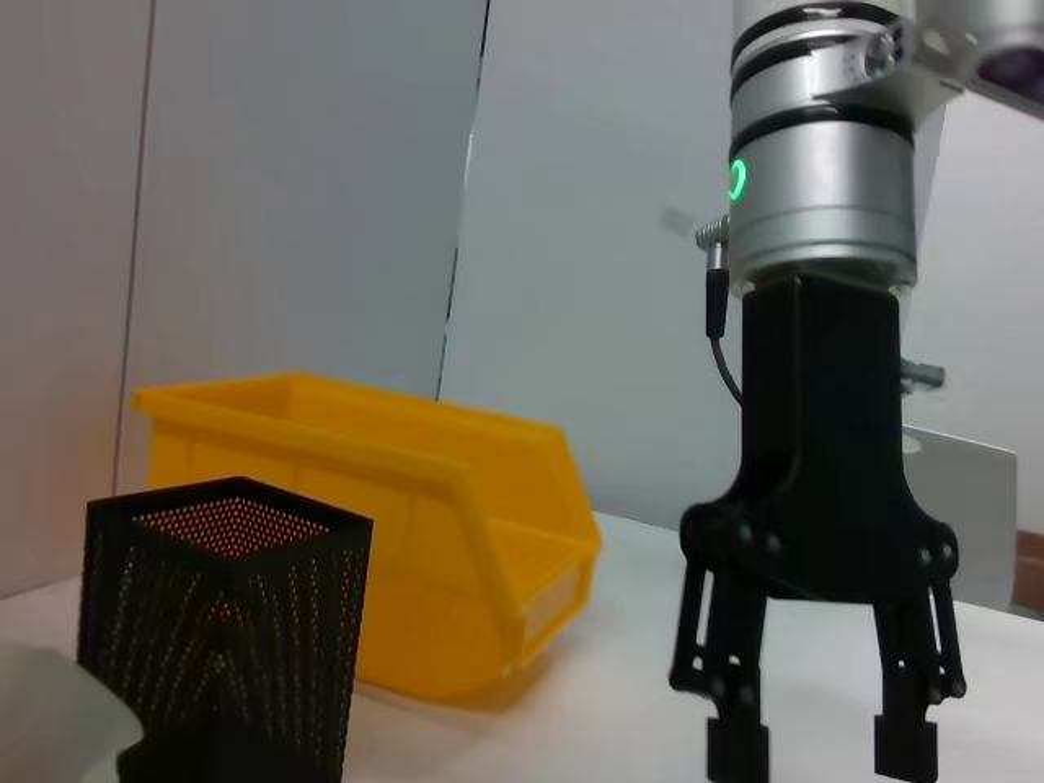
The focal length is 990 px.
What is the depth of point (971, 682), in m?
0.608
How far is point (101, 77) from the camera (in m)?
0.524
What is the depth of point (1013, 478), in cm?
160.1
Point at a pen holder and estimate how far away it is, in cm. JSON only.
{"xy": [225, 586], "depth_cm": 31.8}
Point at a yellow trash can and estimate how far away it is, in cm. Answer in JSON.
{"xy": [486, 542], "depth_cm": 44.5}
